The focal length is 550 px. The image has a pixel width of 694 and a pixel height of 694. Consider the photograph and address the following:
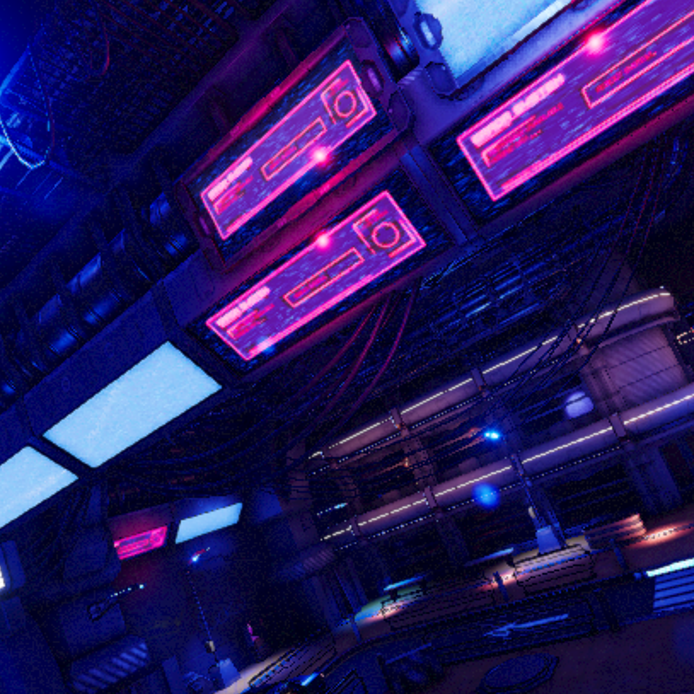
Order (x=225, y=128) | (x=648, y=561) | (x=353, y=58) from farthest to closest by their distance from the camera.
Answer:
(x=648, y=561)
(x=225, y=128)
(x=353, y=58)

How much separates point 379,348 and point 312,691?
12389mm

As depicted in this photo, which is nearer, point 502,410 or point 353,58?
point 353,58

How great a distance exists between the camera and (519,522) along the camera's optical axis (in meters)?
26.6

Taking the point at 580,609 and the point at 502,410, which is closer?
the point at 580,609

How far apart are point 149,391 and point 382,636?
636 inches

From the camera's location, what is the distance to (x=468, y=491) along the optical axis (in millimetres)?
26842

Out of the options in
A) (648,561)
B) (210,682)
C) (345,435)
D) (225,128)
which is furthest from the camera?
(345,435)

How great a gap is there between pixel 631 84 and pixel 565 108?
2.49 feet

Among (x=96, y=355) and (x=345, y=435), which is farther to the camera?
(x=345, y=435)

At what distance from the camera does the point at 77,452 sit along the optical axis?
39.9 feet

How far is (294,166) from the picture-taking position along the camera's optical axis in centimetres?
807

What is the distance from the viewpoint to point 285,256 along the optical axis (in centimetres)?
870

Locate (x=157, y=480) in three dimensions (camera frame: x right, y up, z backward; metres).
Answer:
(-9.14, -6.53, -26.03)

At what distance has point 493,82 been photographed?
6.99 metres

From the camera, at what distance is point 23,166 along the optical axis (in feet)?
72.0

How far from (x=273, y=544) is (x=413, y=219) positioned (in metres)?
25.2

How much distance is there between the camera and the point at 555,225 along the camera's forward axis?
22.7 m

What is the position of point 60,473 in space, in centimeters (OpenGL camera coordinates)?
(-672, -301, -1271)

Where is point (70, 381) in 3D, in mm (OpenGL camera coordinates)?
(-5607, -751, -11222)

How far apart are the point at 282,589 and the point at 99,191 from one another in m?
23.9

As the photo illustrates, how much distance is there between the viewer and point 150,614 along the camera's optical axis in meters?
23.3

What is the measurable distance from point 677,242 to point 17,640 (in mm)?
35172
